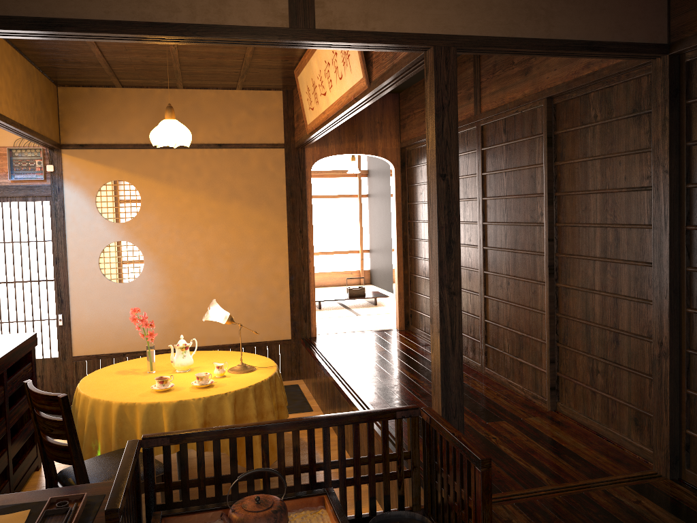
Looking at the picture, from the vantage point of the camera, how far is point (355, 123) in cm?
643

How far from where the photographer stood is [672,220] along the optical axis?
9.27ft

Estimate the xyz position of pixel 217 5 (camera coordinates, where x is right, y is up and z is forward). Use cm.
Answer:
(-50, 91, 231)

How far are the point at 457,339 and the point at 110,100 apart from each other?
4643 millimetres

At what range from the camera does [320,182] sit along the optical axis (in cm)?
1499

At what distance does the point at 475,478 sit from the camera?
2058 millimetres

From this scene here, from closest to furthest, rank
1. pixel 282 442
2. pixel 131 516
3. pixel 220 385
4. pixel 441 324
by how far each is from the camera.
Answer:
pixel 131 516, pixel 282 442, pixel 441 324, pixel 220 385

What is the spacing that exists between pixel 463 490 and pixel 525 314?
7.31 feet

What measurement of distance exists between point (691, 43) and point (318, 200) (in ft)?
41.1

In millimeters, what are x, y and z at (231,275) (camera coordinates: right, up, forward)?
(-1206, -323, 6196)

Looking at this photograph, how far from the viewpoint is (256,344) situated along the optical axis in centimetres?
628

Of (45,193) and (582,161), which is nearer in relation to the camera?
(582,161)

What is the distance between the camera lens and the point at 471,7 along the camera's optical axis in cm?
255

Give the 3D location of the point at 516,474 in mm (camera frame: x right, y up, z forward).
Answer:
(831, -1140, 2989)

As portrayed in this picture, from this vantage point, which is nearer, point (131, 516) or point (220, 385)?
point (131, 516)

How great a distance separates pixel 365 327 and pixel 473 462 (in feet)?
15.9

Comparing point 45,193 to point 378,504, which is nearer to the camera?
point 378,504

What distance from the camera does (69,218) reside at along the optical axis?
5.81m

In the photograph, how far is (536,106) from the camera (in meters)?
3.90

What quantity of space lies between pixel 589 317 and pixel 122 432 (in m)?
2.82

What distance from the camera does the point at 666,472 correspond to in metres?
2.91

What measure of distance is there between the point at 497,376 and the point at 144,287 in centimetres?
351

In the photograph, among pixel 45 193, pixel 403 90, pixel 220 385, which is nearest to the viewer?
pixel 220 385
